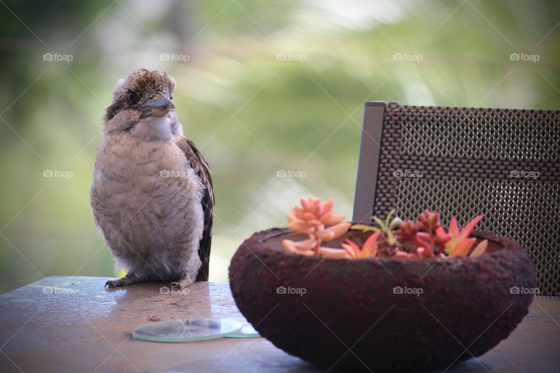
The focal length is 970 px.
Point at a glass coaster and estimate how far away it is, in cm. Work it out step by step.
Position in the image: (186, 329)
Opposite edges: (132, 333), (242, 326)
Size in the image = sqrt((242 - 132)**2 + (333 - 326)**2) = 110 px
Physical size ~ 9.1 cm
Depth = focal length * physical size / size in the image = 970 * 9.1 / 110 = 80.2 cm
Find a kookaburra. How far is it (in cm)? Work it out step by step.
Position in the image: (151, 187)
Opposite edges: (135, 72), (170, 285)
Size in the image = sqrt((170 - 135)**2 + (285 - 72)**2) = 216 px
Physical size ~ 25.8 cm
Depth = focal length * physical size / size in the image = 970 * 25.8 / 216 = 115.9 cm
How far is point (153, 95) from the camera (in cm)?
117.1
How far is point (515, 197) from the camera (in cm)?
102.5
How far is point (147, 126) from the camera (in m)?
1.171
